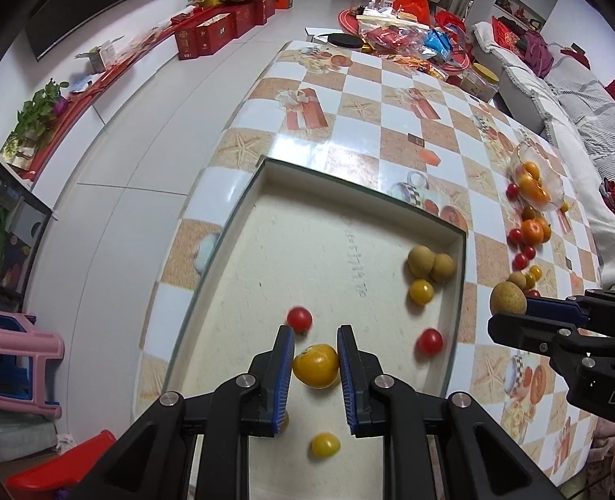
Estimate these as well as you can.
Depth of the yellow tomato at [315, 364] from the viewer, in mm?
Looks like 103mm.
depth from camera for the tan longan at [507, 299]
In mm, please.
About 108mm.
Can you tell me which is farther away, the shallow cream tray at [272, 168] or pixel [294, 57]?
It's pixel [294, 57].
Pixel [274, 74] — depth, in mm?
Somewhere near 332mm.
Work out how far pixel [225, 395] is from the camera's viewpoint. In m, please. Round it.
Estimated at 0.07m.
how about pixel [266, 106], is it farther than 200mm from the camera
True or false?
True.
